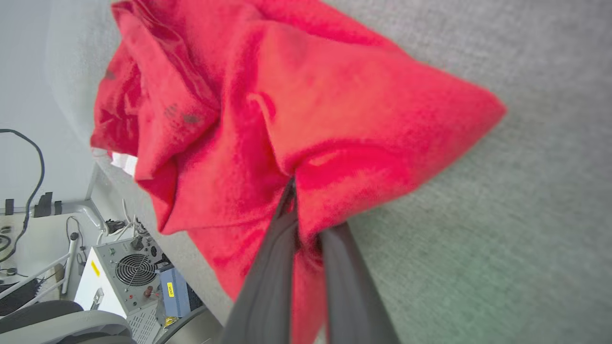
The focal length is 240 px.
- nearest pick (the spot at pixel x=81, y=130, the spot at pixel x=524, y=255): the spot at pixel x=524, y=255
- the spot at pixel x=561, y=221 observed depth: 78 mm
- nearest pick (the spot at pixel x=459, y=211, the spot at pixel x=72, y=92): the spot at pixel x=459, y=211
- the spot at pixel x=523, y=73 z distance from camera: 83 mm
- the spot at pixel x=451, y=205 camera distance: 94 mm
